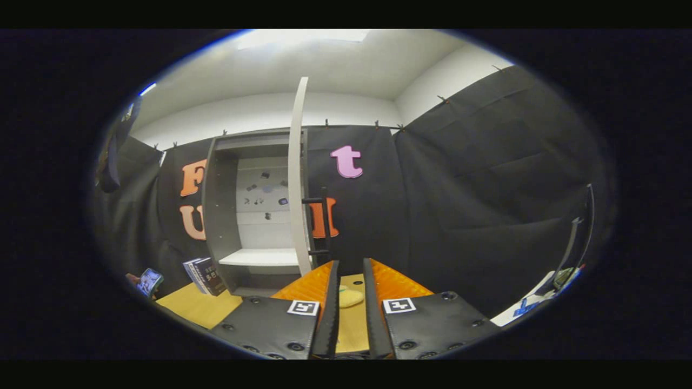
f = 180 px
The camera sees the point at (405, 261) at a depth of 119.3 cm.
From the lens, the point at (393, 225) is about 120.5 cm away.
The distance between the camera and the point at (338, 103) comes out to 201.1 cm.
